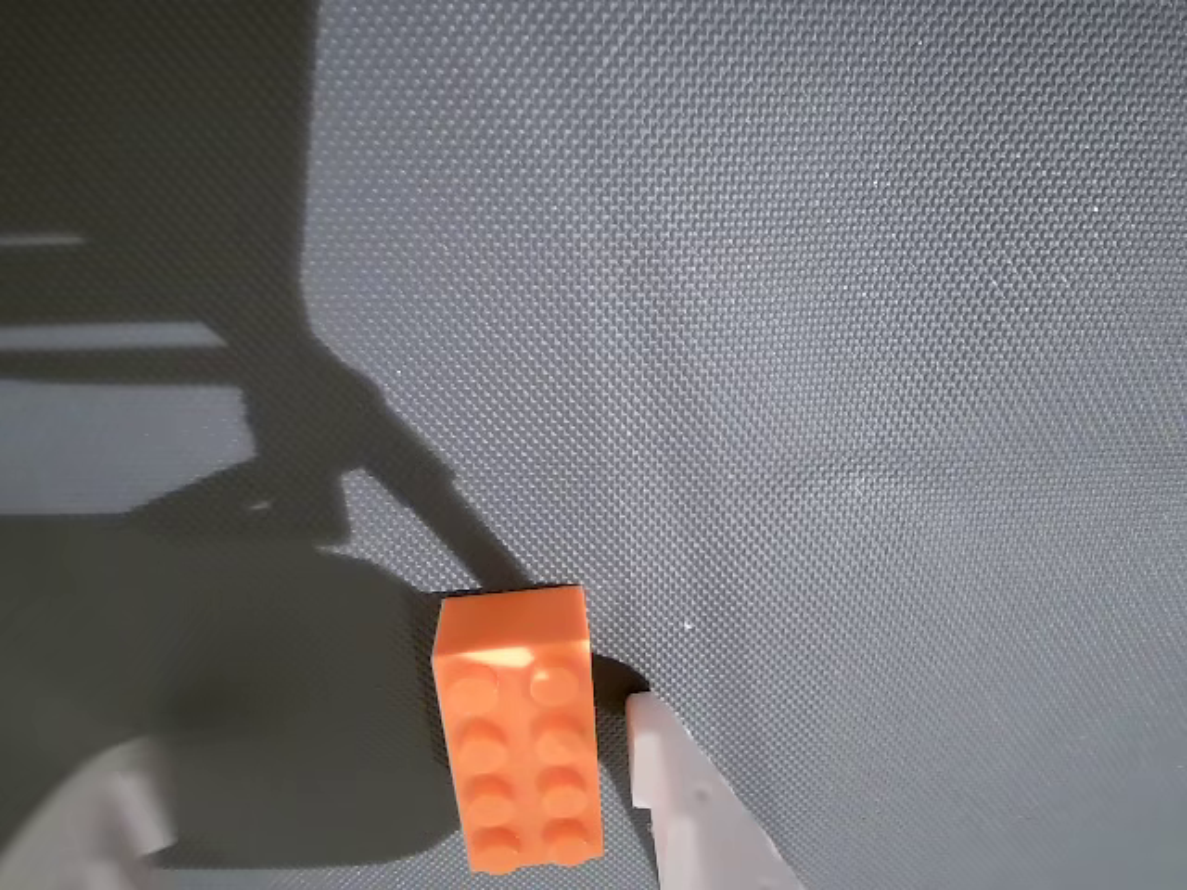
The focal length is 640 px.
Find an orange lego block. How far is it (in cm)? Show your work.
Location: (512, 677)
Opposite edges: (446, 738), (593, 723)
Span in the image = sqrt((593 - 446)^2 + (738 - 723)^2) = 148 px
True span: about 1.5 cm
Depth = focal length * true span / span in the image = 640 * 1.5 / 148 = 6.5 cm
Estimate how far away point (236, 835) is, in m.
0.083
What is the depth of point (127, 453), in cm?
6.4
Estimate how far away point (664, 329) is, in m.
0.061
